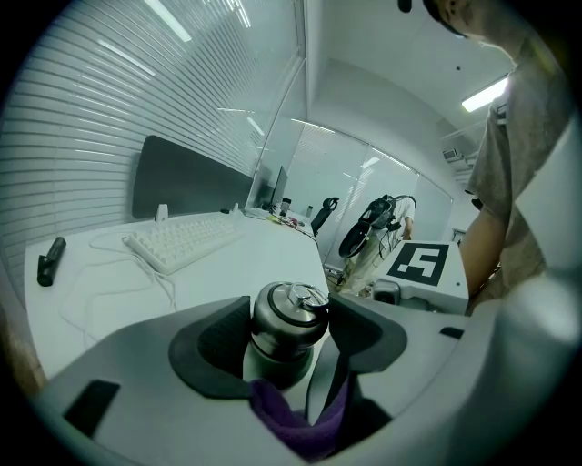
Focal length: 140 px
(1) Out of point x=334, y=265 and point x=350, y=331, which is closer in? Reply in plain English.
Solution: Looks like point x=350, y=331.
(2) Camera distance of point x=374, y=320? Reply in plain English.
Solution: Estimated at 6.3 cm.
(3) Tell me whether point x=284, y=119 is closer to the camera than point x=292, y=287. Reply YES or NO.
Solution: NO
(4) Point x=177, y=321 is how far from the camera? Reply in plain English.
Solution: Approximately 5.4 cm.
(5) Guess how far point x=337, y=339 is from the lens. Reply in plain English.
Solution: About 9.1 cm from the camera.
